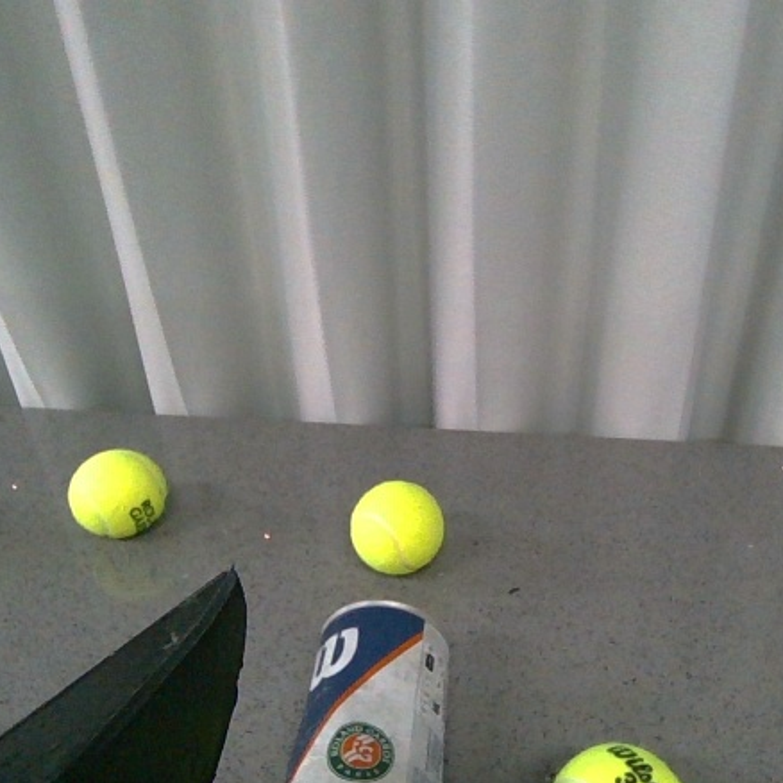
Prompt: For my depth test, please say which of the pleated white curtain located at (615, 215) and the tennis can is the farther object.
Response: The pleated white curtain

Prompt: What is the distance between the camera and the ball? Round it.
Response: 50 centimetres

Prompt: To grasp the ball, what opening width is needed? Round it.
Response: 7 centimetres

